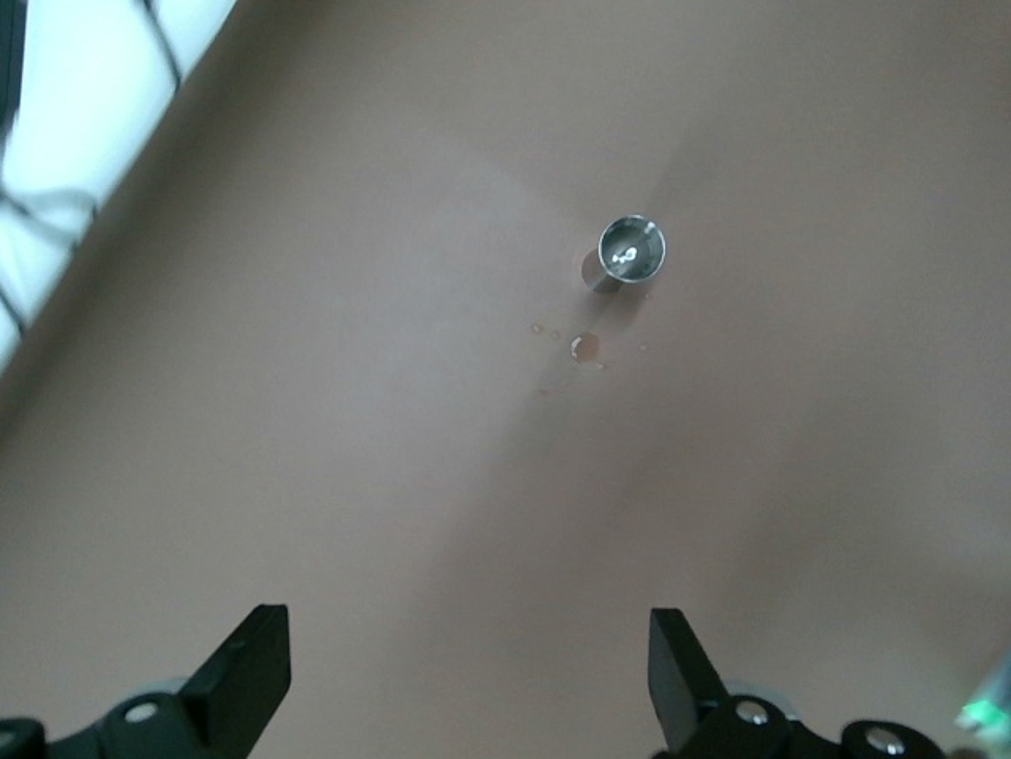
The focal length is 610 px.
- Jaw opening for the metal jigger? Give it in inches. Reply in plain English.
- Something like 1.9 inches.
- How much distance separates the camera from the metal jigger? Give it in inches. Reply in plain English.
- Around 20.0 inches.
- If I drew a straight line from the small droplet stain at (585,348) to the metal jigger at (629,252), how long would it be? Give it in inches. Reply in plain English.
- Approximately 3.7 inches.
